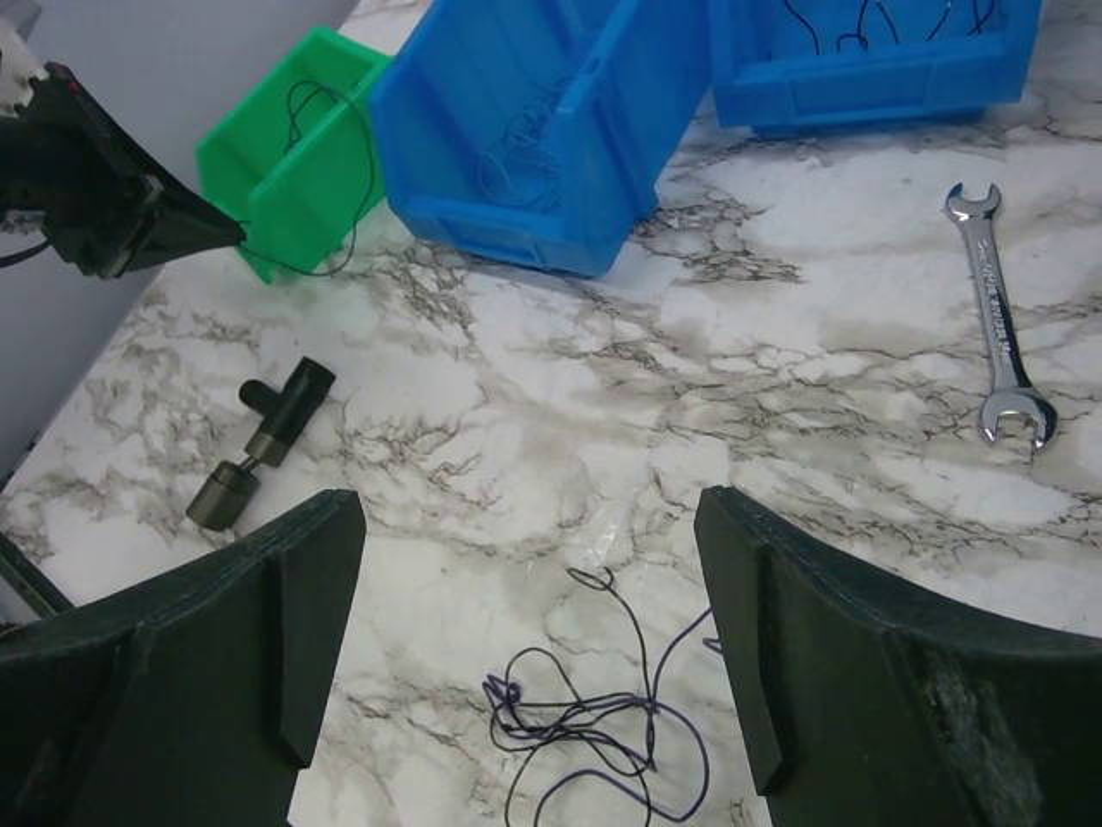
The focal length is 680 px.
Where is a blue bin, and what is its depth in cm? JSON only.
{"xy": [529, 119], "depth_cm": 49.7}
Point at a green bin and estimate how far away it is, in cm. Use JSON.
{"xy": [300, 185], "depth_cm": 48.3}
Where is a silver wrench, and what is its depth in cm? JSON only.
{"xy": [1016, 397], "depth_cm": 30.0}
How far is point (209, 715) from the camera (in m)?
0.083
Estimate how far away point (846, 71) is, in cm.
34.9
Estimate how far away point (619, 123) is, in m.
0.360
